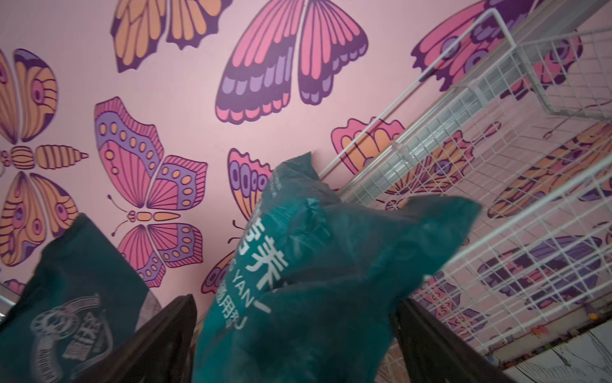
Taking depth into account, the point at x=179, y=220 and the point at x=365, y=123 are 30.9 centimetres apart.
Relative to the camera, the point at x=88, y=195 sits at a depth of 33.6 centimetres.
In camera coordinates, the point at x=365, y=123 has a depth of 28.1 centimetres.
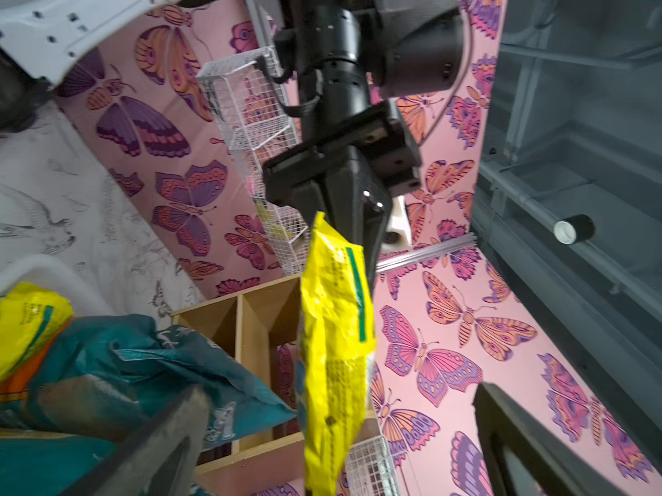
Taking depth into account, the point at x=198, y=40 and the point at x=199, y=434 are 65.4 centimetres apart.
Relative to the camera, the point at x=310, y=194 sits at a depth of 16.3 centimetres.
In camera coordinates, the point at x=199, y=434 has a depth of 9.4 centimetres.
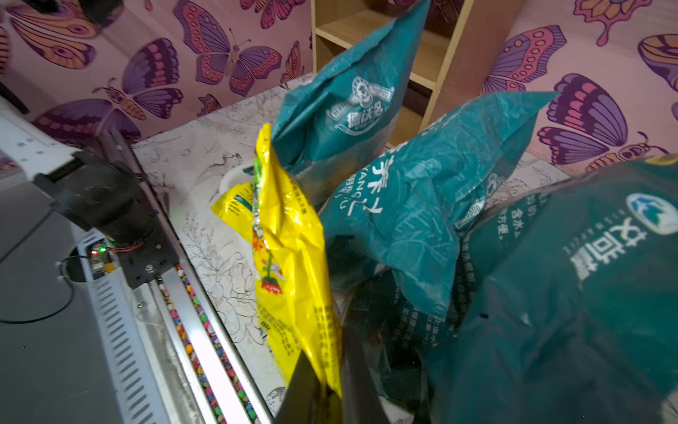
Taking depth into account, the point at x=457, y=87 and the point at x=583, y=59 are 25.8 centimetres apart.
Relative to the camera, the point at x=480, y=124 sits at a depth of 17.2 centimetres.
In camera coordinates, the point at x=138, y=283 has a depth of 36.1 centimetres.
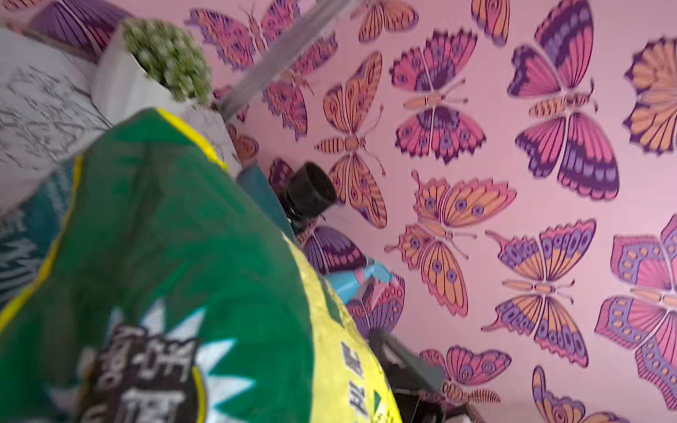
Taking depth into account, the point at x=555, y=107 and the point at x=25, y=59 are 80.3 centimetres apart.
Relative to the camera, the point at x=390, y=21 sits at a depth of 81.4 centimetres.
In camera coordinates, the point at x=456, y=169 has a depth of 72.1 centimetres.
